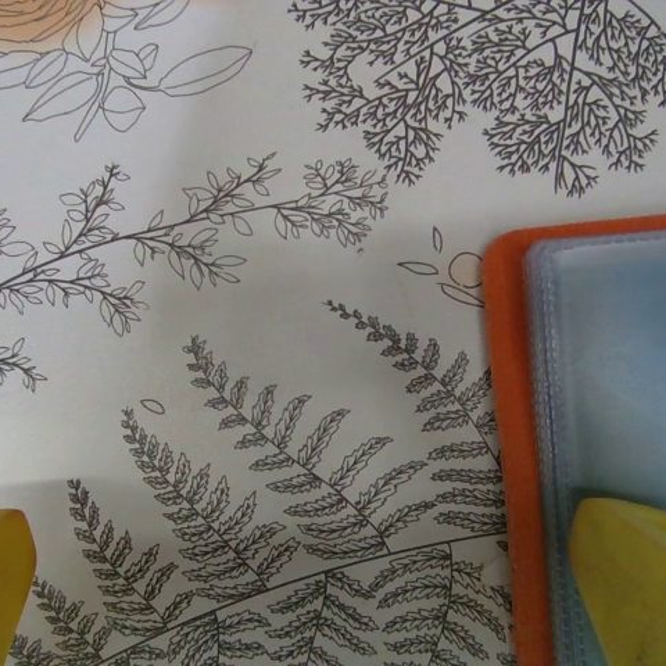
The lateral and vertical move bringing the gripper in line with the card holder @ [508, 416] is 0.039 m to the right and 0.014 m up.
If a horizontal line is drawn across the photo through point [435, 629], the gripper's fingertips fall above it.
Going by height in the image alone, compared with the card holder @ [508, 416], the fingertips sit lower.
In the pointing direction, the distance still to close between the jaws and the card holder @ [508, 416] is 0.015 m.
